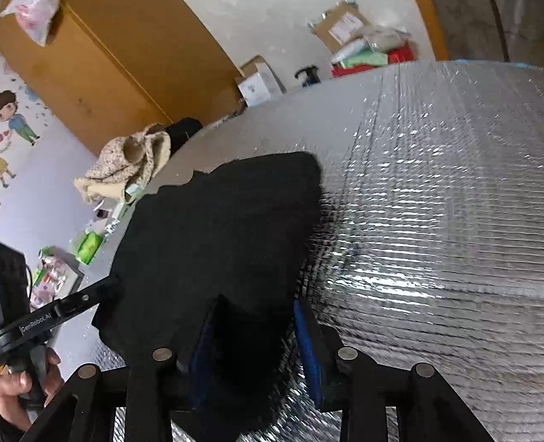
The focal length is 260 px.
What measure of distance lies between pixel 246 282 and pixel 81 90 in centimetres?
127.2

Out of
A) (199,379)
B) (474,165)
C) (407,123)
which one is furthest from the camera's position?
(407,123)

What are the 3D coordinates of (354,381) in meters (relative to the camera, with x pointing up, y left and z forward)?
(-0.045, -0.024, 0.061)

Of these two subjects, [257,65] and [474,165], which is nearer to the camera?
[474,165]

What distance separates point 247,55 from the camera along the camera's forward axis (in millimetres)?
1123

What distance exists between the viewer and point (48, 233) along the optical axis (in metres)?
1.075

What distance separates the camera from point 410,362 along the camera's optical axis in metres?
0.097

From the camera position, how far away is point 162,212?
8.58 inches

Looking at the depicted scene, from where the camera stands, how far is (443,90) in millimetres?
207

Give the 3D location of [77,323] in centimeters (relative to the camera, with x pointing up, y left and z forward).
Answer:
(-15.8, 30.7, 30.1)

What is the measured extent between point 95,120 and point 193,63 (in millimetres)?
557

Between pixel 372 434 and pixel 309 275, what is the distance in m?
0.119

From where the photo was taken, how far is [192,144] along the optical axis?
1.601 ft

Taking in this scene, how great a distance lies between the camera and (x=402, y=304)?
0.387 ft

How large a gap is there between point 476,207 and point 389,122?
126mm

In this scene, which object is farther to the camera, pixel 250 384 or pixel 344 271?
pixel 344 271

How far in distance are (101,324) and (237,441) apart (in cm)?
16.9

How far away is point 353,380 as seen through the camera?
6.1 centimetres

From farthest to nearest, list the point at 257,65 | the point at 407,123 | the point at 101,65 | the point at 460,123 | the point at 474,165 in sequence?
the point at 257,65
the point at 101,65
the point at 407,123
the point at 460,123
the point at 474,165

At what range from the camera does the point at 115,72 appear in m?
0.718

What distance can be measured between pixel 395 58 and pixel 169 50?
2.882 ft

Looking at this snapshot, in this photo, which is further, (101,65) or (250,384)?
(101,65)

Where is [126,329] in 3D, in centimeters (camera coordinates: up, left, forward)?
(-8.6, 11.7, 17.2)
